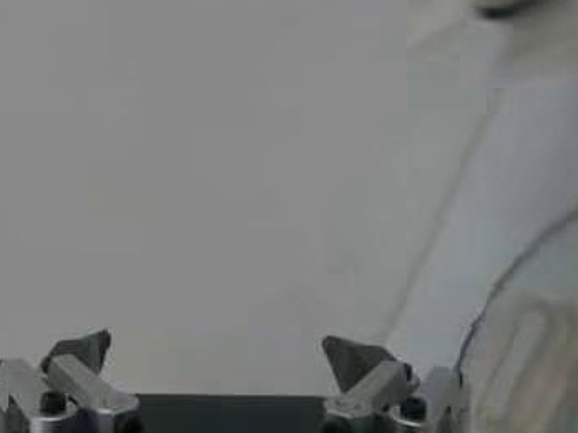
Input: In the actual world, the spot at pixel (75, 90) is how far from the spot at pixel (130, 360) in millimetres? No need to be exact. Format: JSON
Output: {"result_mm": 338}
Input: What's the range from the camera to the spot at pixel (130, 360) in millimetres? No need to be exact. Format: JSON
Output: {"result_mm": 662}
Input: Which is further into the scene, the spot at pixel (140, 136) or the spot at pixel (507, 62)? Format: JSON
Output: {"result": "spot at pixel (140, 136)"}
